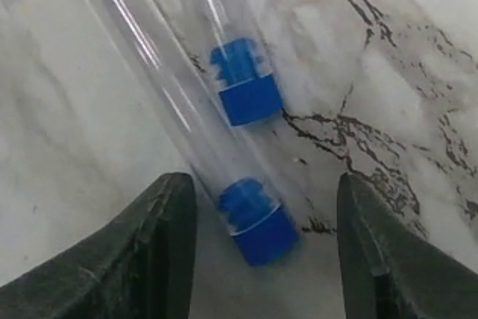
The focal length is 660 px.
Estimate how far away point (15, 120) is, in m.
0.15
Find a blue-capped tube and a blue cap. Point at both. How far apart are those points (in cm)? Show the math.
Blue-capped tube: at (228, 169), depth ≈ 15.2 cm
Blue cap: at (263, 233), depth ≈ 15.0 cm
Gap in the image plane ≈ 1.6 cm
Depth gap = 15.2 − 15.0 = 0.2 cm
Total distance = √(gap in the image plane² + depth gap²) = √(1.6² + 0.2²) = 1.6 cm
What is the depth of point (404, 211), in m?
0.15
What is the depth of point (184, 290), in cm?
12.8
